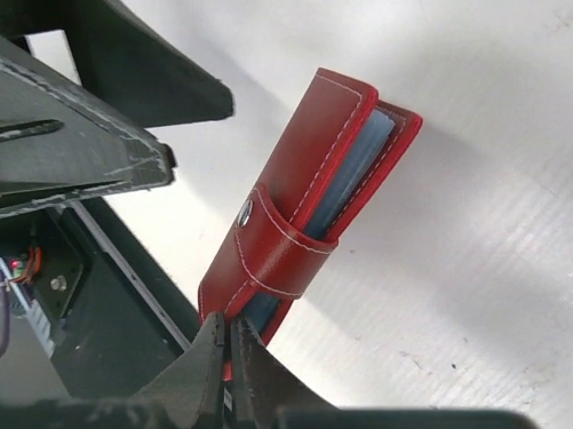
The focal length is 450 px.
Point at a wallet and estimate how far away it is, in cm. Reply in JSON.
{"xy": [344, 137], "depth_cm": 11.1}
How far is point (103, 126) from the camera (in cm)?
13.1
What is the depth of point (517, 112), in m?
0.183
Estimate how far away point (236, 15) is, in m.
0.271
